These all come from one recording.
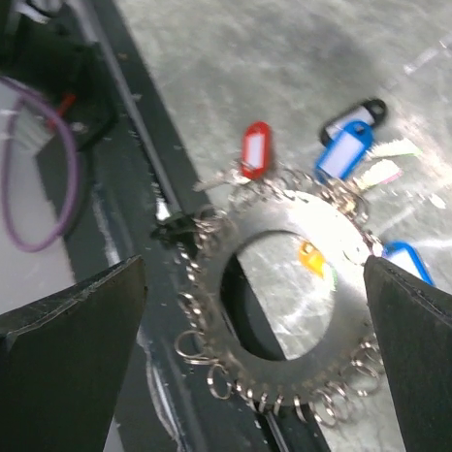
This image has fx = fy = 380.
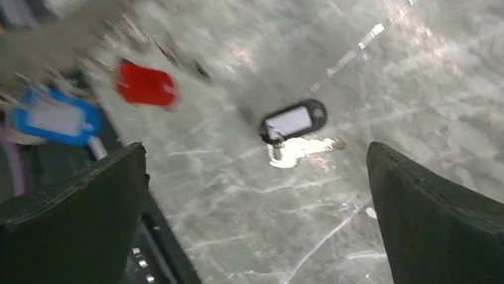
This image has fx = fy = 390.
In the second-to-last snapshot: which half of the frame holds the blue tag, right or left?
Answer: Right
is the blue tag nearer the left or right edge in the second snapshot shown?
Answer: Left
